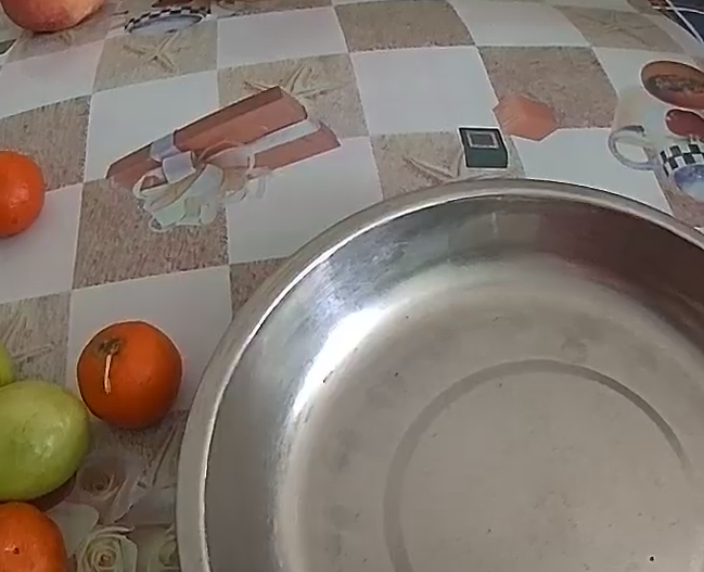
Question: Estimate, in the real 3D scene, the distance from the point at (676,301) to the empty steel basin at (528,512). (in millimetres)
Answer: about 103 mm

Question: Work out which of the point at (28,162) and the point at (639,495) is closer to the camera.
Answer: the point at (639,495)

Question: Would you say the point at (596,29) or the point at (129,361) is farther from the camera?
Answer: the point at (596,29)

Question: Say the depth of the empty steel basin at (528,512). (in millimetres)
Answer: about 201 mm

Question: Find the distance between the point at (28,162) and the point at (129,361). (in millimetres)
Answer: about 123 mm

